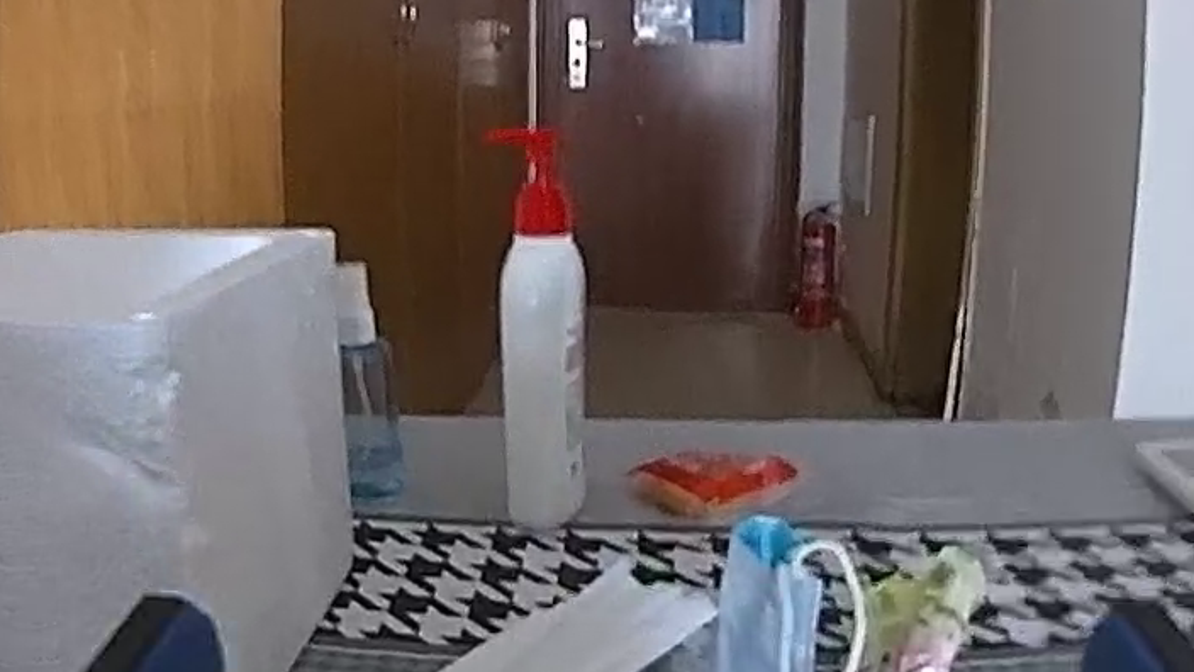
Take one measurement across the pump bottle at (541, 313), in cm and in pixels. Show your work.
Actual size ≈ 20.0 cm
Edge pixels: (535, 126), (549, 528)
Size in pixels = √((549 − 535)² + (528 − 126)²) = 402 px
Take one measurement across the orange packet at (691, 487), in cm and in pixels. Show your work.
Actual size ≈ 8.5 cm
Edge pixels: (633, 487), (792, 487)
Size in pixels = 792 − 633 = 159 px
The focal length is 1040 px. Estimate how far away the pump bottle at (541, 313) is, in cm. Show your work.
Distance from the camera = focal length × actual size ÷ size in pixels = 1040 × 20.0 ÷ 402 = 51.7 cm
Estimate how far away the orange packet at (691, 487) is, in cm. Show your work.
Distance from the camera = focal length × actual size ÷ size in pixels = 1040 × 8.5 ÷ 159 = 55.6 cm
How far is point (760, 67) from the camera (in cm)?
391.7
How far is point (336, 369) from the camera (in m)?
0.440
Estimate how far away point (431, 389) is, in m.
2.504
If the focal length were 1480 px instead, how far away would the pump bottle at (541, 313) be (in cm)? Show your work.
Distance from the camera = focal length × actual size ÷ size in pixels = 1480 × 20.0 ÷ 402 = 73.6 cm
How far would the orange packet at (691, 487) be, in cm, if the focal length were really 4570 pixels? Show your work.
Distance from the camera = focal length × actual size ÷ size in pixels = 4570 × 8.5 ÷ 159 = 244.3 cm
